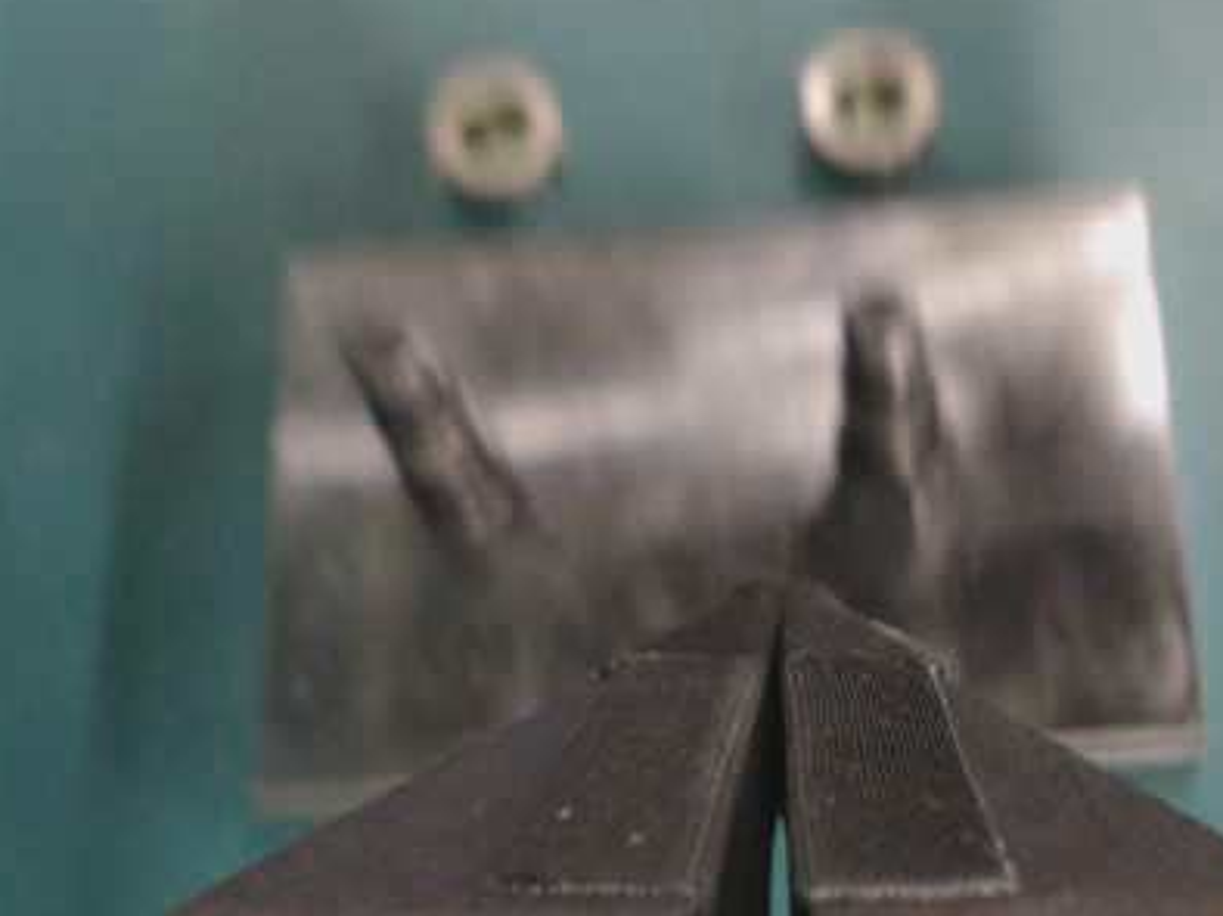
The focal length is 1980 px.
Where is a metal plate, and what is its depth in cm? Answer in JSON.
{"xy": [892, 402], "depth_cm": 28.3}
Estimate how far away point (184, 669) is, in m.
0.343
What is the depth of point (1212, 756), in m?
0.322
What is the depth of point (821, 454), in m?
0.324
